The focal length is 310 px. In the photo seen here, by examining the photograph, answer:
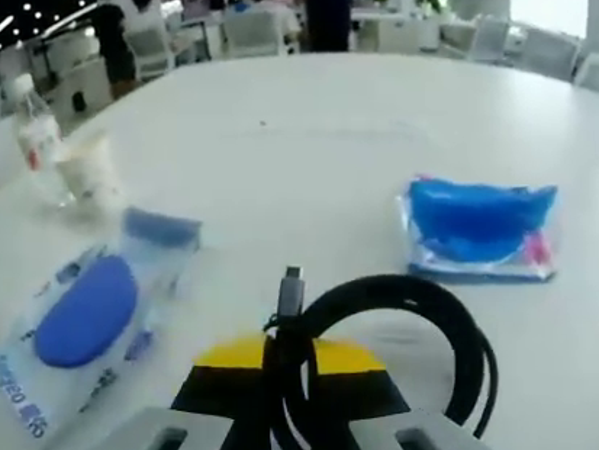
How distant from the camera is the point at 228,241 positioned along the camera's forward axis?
0.807ft

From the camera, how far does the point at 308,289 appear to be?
0.21 m

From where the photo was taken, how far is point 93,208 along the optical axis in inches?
10.75

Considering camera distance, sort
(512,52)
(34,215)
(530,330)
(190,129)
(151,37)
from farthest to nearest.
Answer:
(151,37), (512,52), (190,129), (34,215), (530,330)

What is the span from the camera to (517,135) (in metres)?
0.36

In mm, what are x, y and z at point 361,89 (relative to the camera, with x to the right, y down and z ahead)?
(118, -250, 525)

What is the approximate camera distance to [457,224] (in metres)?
0.21

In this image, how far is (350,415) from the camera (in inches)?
2.63

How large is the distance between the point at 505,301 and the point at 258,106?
45.9 cm

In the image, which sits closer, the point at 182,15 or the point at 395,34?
the point at 395,34

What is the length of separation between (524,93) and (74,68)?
5.23 meters

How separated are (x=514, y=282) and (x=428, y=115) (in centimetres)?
31.5

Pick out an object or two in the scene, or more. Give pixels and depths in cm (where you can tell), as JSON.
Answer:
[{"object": "coiled black cable", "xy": [389, 363]}, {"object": "pack", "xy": [80, 311], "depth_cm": 18.2}, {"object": "pouch", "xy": [483, 227], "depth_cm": 20.5}]

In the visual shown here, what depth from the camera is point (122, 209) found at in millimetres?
295

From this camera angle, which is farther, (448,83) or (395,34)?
(395,34)

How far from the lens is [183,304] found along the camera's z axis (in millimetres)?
201

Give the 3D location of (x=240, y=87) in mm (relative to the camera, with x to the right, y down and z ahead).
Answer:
(-127, -293, 606)

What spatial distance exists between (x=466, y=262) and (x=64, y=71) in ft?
17.86
